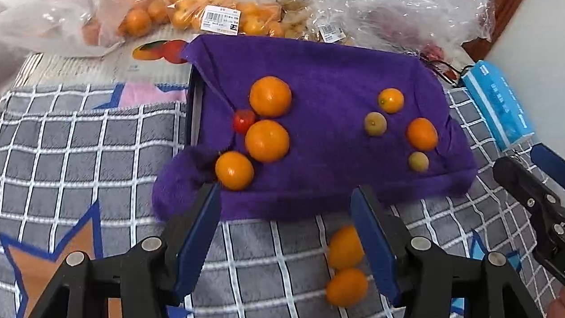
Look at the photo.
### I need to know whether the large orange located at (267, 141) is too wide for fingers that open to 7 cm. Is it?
No.

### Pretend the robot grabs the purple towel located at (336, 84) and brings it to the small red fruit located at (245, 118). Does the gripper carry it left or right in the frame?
Left.

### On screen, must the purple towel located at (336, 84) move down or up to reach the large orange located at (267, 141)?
Down.

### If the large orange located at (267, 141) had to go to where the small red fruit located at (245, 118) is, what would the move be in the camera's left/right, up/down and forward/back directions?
Left: 2.3 cm; up: 2.0 cm; forward: 1.7 cm.

